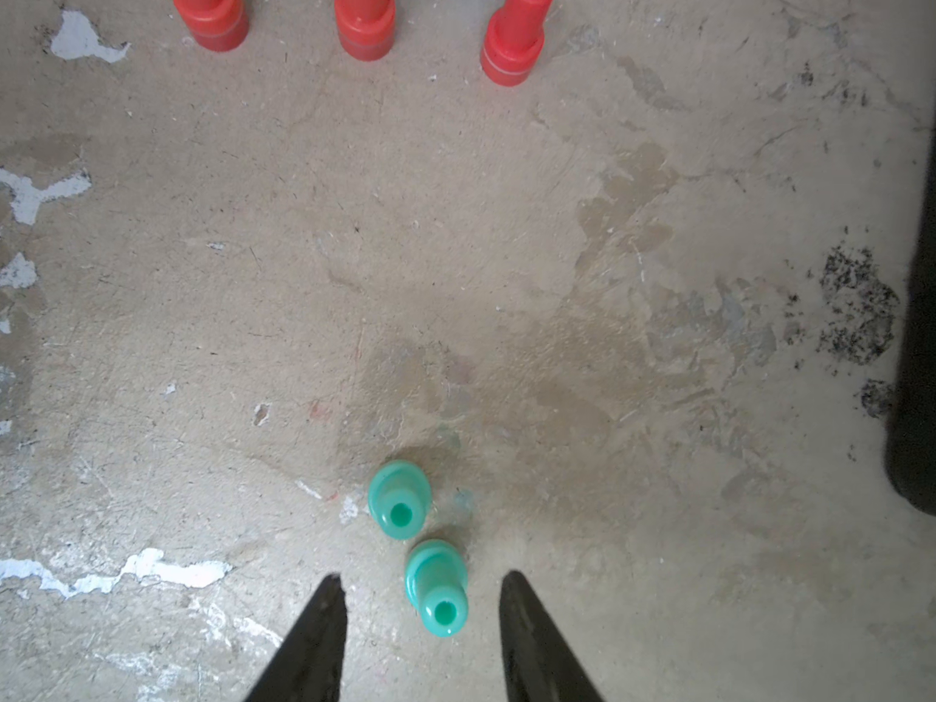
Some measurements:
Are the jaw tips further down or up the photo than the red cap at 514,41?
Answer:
down
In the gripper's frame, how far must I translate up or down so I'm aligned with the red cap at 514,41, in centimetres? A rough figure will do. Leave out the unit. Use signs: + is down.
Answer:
-12
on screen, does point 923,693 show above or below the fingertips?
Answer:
below
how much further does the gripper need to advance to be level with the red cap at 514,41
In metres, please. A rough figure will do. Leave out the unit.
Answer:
0.15
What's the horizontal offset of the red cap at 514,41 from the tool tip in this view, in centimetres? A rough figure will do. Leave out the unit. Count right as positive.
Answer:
4
